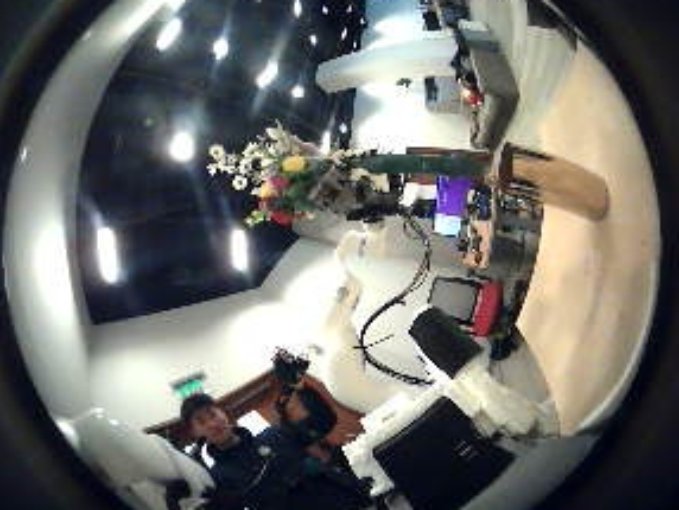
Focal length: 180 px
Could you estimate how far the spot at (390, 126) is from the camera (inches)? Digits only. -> 139.8
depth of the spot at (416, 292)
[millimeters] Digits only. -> 2103
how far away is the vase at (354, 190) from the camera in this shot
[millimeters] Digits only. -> 332
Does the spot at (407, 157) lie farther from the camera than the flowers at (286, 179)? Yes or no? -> No.
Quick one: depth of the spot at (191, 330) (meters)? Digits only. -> 1.580
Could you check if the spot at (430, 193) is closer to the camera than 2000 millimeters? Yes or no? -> No.
